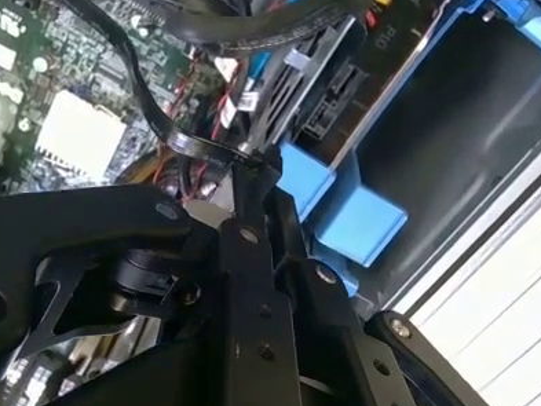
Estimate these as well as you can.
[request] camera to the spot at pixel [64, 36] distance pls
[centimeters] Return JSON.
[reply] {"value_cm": 30.7}
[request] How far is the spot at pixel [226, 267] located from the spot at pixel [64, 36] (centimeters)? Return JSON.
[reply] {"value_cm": 25.8}
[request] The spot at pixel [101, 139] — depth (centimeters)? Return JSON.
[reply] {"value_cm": 32.8}
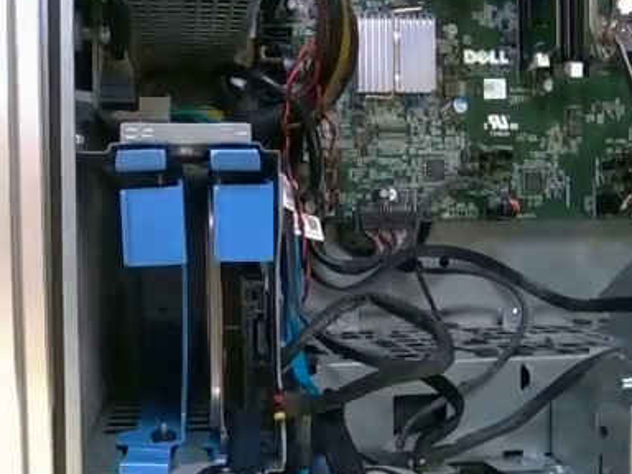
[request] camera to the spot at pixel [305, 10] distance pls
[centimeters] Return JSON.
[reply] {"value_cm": 36.0}
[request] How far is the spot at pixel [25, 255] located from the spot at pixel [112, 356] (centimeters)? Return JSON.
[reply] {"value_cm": 8.4}
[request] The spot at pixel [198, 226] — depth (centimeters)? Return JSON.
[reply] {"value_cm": 22.9}
